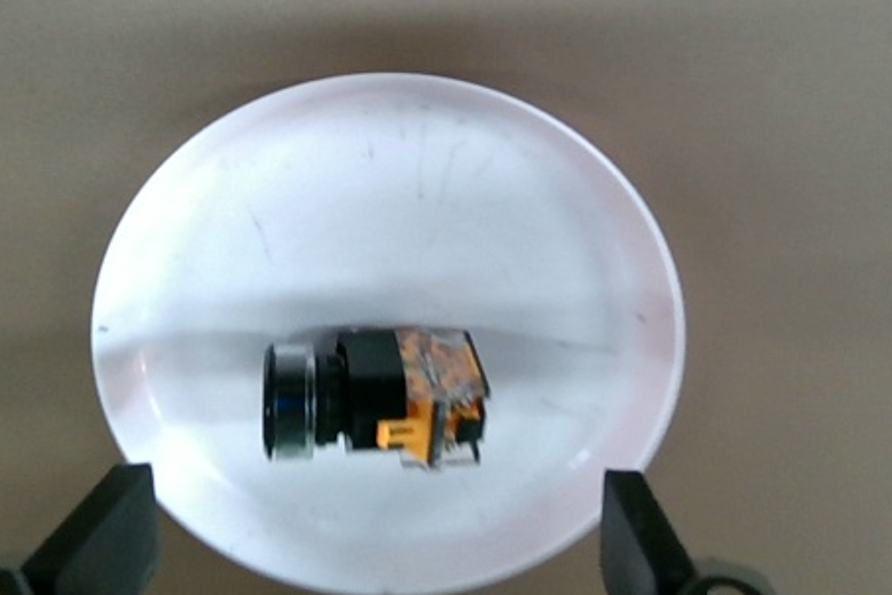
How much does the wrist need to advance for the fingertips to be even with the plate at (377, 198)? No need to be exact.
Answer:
about 8cm
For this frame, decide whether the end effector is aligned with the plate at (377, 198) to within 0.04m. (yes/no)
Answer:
no
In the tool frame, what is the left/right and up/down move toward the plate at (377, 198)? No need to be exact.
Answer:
left: 1cm, up: 5cm
